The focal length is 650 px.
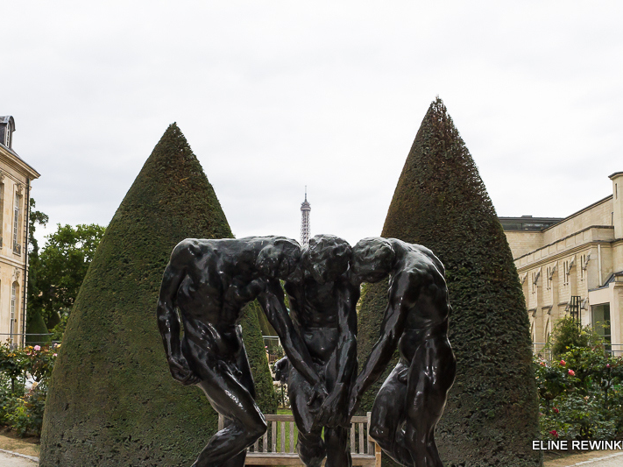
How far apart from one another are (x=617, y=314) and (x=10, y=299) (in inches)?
1342

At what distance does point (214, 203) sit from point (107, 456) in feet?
9.70

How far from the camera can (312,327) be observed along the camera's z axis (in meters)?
4.44

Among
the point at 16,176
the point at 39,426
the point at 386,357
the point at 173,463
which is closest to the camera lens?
the point at 386,357

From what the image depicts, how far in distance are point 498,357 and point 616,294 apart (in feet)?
110

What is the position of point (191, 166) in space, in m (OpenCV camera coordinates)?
(-1.41, -0.79, 7.59)

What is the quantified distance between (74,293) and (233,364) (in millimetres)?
43837

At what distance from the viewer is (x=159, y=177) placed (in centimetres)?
742

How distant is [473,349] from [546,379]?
3038 millimetres

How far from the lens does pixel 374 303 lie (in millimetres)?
7372

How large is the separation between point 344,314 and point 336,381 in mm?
435

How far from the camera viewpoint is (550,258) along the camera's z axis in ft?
156

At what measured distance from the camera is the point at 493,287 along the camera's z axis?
6.95 metres

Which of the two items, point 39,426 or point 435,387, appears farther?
point 39,426

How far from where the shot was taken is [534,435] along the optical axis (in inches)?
266

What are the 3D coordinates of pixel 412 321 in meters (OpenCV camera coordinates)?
(0.66, 0.57, 4.25)

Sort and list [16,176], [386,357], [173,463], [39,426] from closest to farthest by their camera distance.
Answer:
[386,357] → [173,463] → [39,426] → [16,176]

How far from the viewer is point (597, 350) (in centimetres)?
1053

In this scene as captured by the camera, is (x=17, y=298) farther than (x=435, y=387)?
Yes

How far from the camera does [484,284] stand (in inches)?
273

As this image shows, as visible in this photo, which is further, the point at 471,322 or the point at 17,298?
the point at 17,298

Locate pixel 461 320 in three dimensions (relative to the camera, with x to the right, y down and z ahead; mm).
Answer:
(1589, 921, 6882)

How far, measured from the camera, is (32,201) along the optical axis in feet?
160
